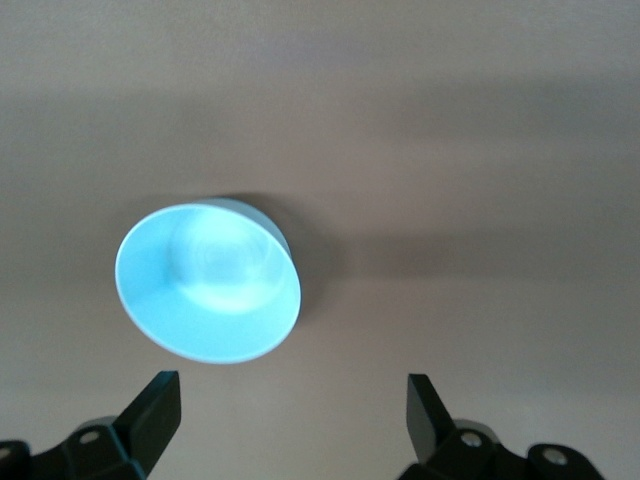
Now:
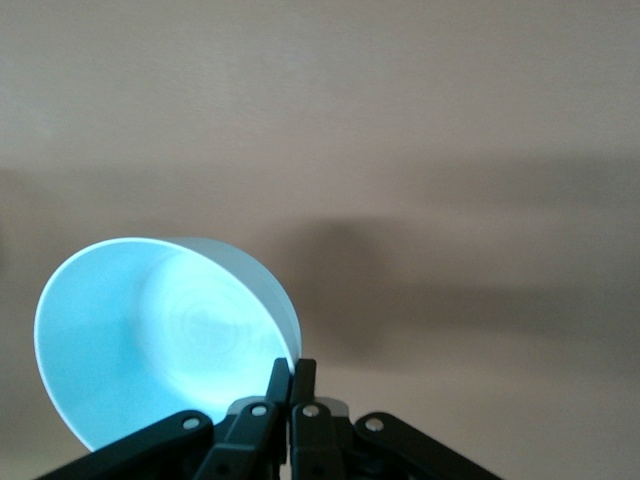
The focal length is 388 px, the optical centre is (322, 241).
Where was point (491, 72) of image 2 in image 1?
[48, 50]
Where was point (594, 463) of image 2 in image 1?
[250, 389]
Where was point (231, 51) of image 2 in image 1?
out of view
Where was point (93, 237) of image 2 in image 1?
out of view
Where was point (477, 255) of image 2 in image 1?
[99, 226]
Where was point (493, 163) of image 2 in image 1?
[82, 140]
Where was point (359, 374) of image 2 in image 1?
[42, 338]
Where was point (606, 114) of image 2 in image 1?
[160, 94]
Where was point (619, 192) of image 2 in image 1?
[193, 165]
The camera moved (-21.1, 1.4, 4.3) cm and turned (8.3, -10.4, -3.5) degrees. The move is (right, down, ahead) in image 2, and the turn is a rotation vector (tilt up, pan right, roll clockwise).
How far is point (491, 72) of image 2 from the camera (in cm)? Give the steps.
Same point in image 1: (48, 50)
Lens distortion: small
Without the rotation = (48, 50) rotated by (-8.3, 10.4, 3.5) degrees = (162, 118)
Disparity in x = 162 - 491 = -329 px
Pixels from centre = 162 - 322 = -160 px
Depth = (focal length * move right - pixels from centre * move ahead) / disparity = (388 * (-21.1) - (-160) * 4.3) / (-329) = (-8186.8 - (-688)) / (-329) = -7498.8 / (-329) = 22.8 cm
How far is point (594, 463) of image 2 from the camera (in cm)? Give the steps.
Same point in image 1: (250, 389)
Lens distortion: small
Without the rotation = (250, 389) rotated by (-8.3, 10.4, 3.5) degrees = (308, 451)
Disparity in x = 308 - 594 = -286 px
Pixels from centre = 308 - 322 = -14 px
Depth = (focal length * move right - pixels from centre * move ahead) / disparity = (388 * (-21.1) - (-14) * 4.3) / (-286) = (-8186.8 - (-60.2)) / (-286) = -8126.6 / (-286) = 28.4 cm
